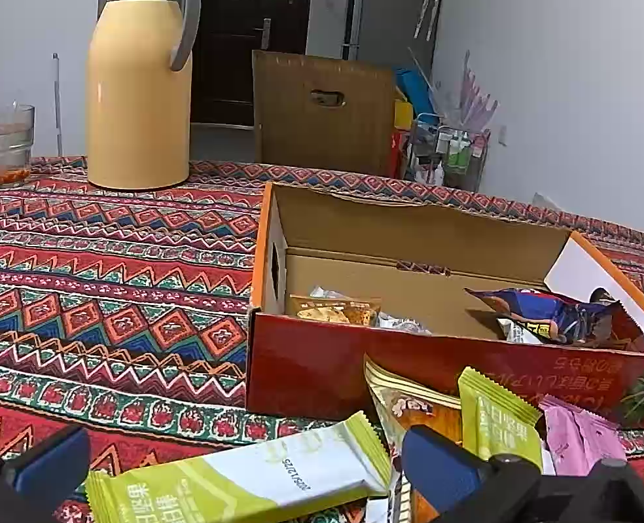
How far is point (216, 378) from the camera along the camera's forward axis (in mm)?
294

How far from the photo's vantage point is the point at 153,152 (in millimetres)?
578

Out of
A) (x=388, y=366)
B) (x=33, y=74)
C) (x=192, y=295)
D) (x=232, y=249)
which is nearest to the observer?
(x=388, y=366)

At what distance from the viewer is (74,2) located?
2.20m

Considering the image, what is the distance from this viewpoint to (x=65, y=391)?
25.6 centimetres

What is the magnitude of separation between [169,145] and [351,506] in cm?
50.1

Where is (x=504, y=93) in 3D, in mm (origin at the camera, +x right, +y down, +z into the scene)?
(816, -738, 1960)

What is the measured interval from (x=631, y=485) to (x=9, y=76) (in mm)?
3130

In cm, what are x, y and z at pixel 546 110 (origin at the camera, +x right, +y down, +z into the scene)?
(83.7, -56.3, 161.4)

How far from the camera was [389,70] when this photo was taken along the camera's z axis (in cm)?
126.7

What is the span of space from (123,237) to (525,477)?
44.7 cm

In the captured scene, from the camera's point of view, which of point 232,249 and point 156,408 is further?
point 232,249

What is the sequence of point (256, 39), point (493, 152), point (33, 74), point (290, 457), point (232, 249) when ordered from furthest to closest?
point (256, 39), point (33, 74), point (493, 152), point (232, 249), point (290, 457)

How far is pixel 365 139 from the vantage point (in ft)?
4.17

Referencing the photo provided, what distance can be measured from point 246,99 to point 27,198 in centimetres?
443.8

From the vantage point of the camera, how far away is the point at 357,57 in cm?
292.2

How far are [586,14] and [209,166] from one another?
1404 mm

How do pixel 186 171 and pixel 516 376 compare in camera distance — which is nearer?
pixel 516 376

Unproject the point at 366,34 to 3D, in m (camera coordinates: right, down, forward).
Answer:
(0.321, -1.434, 2.861)

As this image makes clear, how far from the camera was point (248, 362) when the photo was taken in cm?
25.5

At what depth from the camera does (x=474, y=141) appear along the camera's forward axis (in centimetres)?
215.5

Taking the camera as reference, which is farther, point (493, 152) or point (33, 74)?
point (33, 74)

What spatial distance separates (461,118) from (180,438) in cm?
251.5
